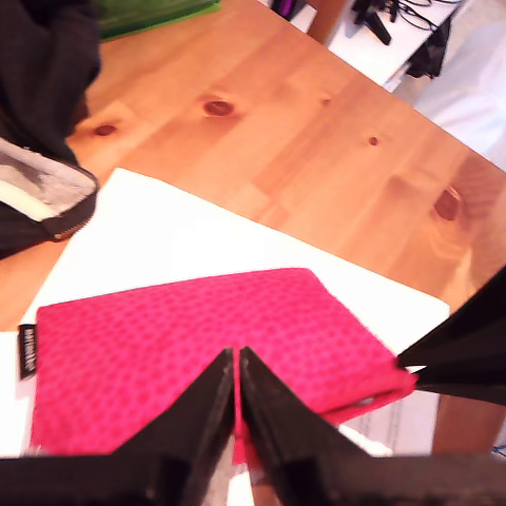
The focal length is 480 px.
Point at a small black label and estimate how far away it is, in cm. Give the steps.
Position in the image: (26, 350)
Endpoints: (27, 324), (27, 376)
Size in pixels = 376 - 324 = 52 px
Actual size ≈ 3.4 cm
Distance = focal length × actual size / size in pixels = 480 × 3.4 / 52 = 31.4 cm
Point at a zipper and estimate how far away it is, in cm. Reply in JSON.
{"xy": [363, 402], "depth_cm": 25.4}
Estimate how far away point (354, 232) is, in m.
0.41
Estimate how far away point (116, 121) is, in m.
0.41
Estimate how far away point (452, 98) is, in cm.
128.6
